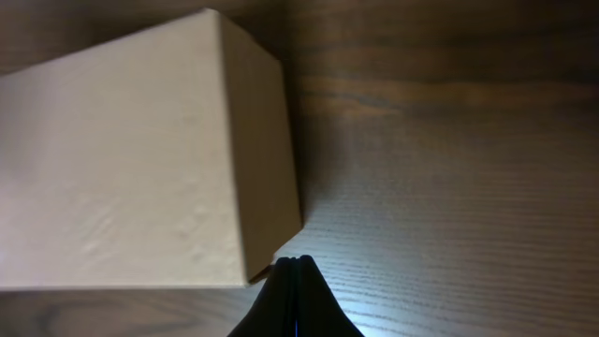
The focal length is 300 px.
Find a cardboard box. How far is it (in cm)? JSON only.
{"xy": [148, 195], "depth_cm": 15.5}
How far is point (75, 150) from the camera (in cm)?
16.9
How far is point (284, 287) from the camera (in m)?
0.07
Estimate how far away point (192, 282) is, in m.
0.15
